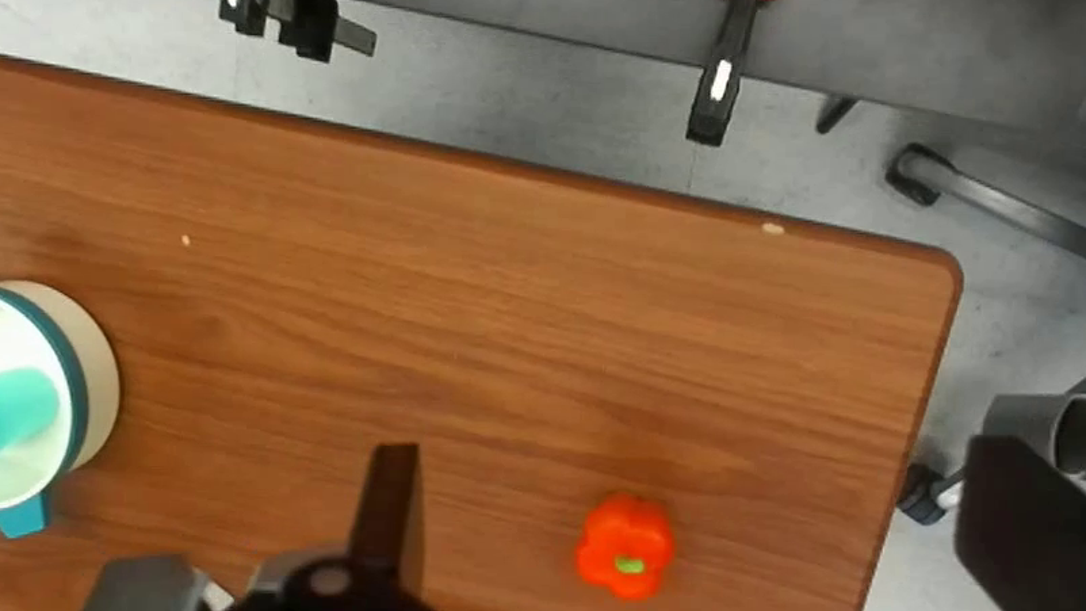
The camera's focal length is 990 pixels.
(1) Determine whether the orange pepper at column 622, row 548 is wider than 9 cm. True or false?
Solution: False.
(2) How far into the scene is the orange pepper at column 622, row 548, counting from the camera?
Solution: 50.6 cm.
